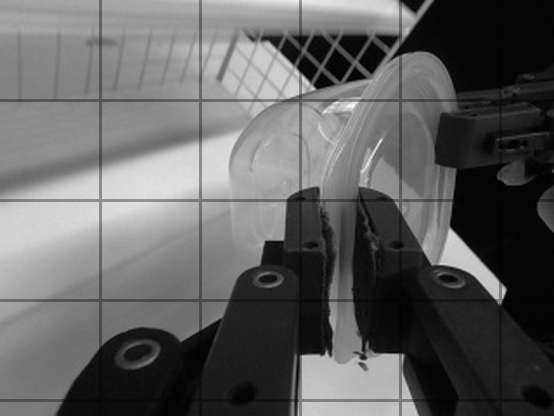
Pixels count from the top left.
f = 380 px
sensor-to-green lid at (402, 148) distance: 15.5 cm
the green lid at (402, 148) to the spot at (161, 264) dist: 20.5 cm
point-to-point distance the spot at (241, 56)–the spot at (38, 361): 43.6 cm
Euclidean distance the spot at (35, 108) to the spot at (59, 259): 13.6 cm
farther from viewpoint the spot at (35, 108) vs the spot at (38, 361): the spot at (35, 108)
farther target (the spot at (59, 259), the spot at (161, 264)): the spot at (161, 264)
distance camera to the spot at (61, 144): 29.6 cm
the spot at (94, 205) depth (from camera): 27.9 cm
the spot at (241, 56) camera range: 52.7 cm
